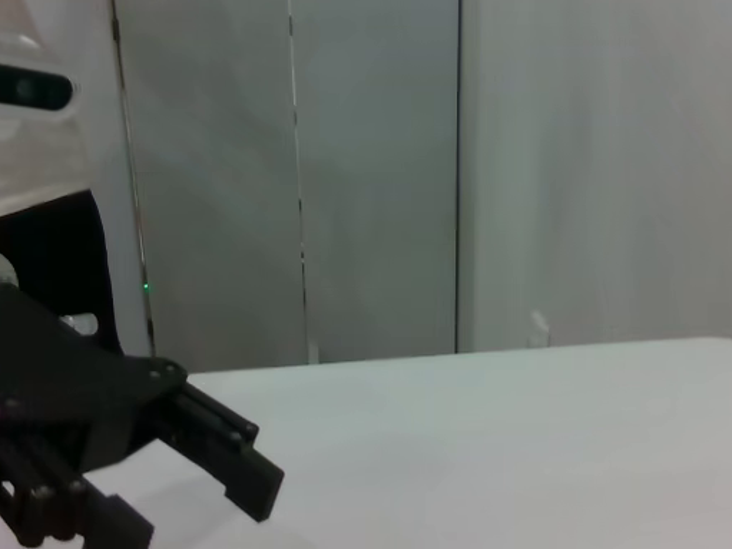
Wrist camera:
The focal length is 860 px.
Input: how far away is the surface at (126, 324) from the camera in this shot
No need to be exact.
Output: 204 centimetres.
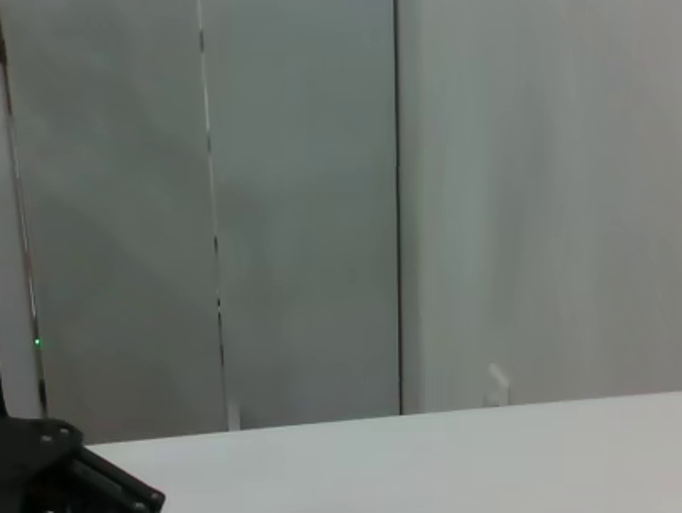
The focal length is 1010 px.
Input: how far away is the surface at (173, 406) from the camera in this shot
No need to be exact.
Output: 213 centimetres.
